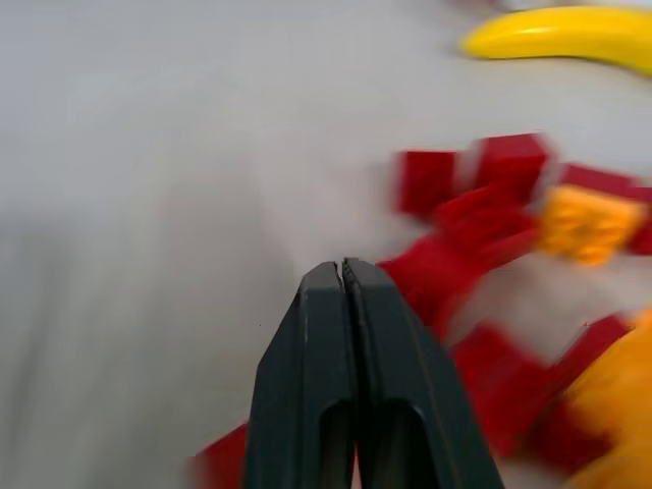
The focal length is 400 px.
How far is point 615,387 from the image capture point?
10.7cm

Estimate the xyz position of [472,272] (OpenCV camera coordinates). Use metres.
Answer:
(0.054, 0.010, 0.144)

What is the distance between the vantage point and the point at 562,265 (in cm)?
17.9

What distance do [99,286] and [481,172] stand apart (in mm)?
183

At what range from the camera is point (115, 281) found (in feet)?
0.59

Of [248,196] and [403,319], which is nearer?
[403,319]

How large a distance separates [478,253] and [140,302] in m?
0.14

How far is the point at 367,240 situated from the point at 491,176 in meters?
0.06

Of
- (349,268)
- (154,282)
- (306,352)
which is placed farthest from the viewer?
(154,282)

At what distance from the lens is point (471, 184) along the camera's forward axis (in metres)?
0.20

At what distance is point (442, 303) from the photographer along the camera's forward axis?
13.8cm

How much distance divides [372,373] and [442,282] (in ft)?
0.28

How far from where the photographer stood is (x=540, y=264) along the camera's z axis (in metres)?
0.18

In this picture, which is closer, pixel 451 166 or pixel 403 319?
pixel 403 319

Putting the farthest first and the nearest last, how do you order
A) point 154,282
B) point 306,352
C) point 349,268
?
point 154,282 > point 349,268 > point 306,352

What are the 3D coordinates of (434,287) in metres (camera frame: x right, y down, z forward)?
(0.040, 0.015, 0.140)

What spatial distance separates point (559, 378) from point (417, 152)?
10.7 centimetres

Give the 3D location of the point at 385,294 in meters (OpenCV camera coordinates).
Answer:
(0.012, 0.009, 0.073)

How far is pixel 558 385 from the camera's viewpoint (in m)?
0.12

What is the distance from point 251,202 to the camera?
0.21 meters

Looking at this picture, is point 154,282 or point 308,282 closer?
point 308,282

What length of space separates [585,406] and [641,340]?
0.078ft

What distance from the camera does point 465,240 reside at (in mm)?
150
